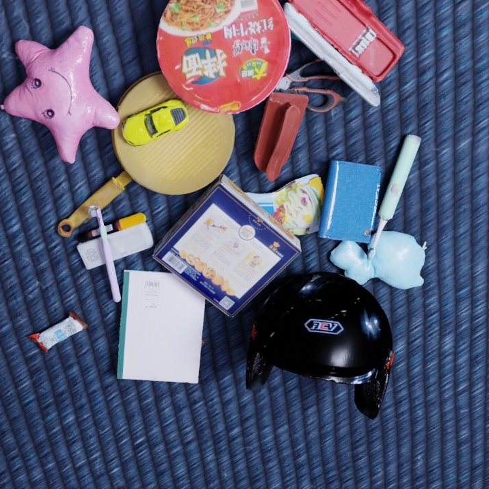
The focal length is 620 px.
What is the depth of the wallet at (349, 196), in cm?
104.9
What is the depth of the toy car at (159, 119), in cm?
94.3
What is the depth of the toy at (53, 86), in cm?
94.6
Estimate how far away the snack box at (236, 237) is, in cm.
105.0
